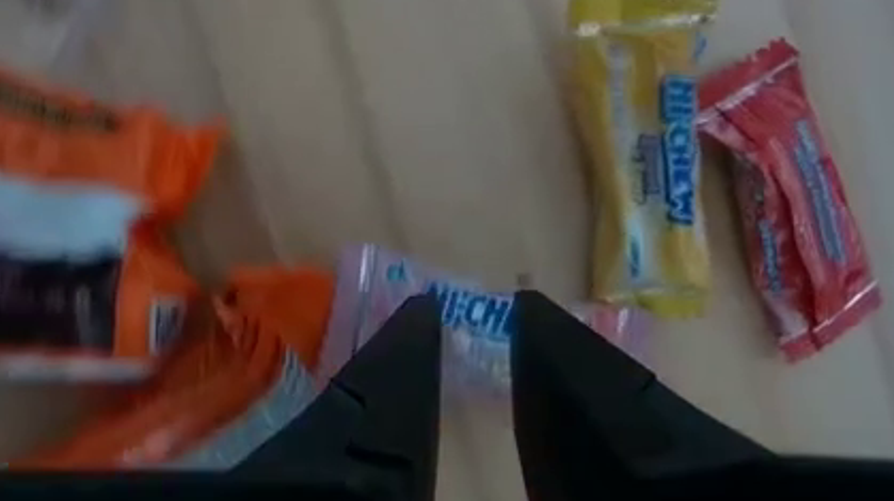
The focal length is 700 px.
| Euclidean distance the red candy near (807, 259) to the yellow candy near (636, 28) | 2 inches |
